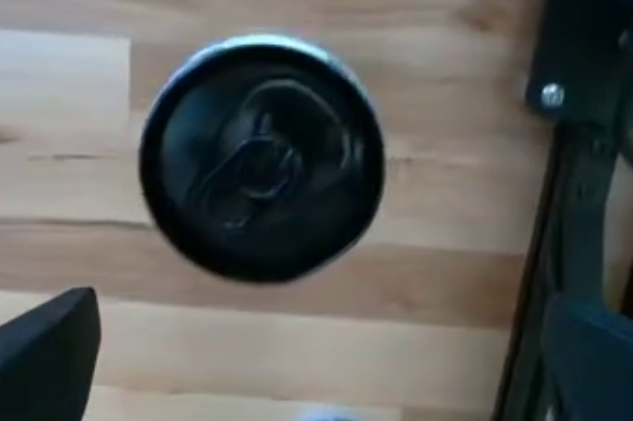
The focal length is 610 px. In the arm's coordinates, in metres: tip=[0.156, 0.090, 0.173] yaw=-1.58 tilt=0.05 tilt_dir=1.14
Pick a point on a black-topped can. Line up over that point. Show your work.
Black-topped can: at (258, 160)
Where the gripper would land: (332, 253)
Offset right in the image ≈ -0.017 m
Offset up in the image ≈ 0.021 m
Image right, in the arm's axes = (cos(yaw), sin(yaw)) = (cos(-1.58), sin(-1.58)) = (-0.009, -1.000)
Image up, in the arm's axes = (-sin(yaw), cos(yaw)) = (1.000, -0.009)
Move = offset right × image right + offset up × image up = -0.017 × (-0.009, -1.000) + 0.021 × (1.000, -0.009) = (0.021, 0.017) m
New position = tip + move = (0.156, 0.090) + (0.021, 0.017) = (0.177, 0.107) m
Distance to move = √(0.021² + 0.017²) = 0.027 m
Lined up already (within 0.02 m)? 0.027 ≥ 0.02, so no
